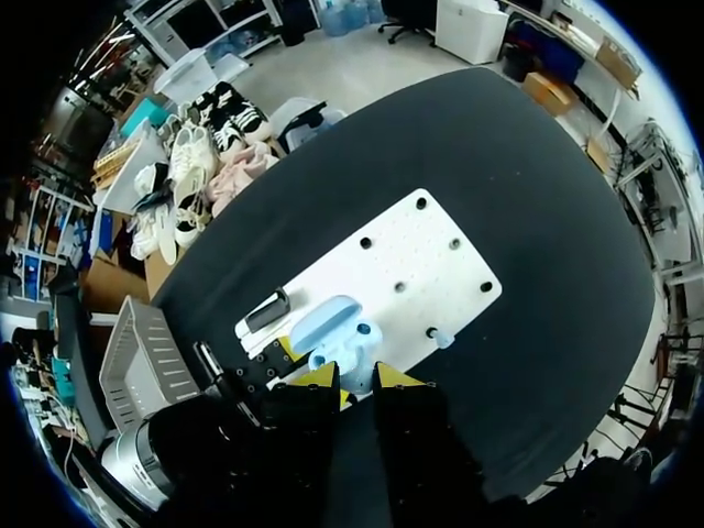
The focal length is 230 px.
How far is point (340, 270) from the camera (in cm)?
25.9
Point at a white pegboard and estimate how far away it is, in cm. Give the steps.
Position in the image: (421, 252)
Opposite edges: (325, 254), (412, 367)
Span in pixels = √((412 − 325)² + (367 − 254)²) = 143 px
Real span ≈ 15.9 cm
Depth = focal length × real span / span in pixels = 230 × 15.9 / 143 = 25.6 cm
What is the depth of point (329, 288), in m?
0.258
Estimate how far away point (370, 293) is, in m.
0.251
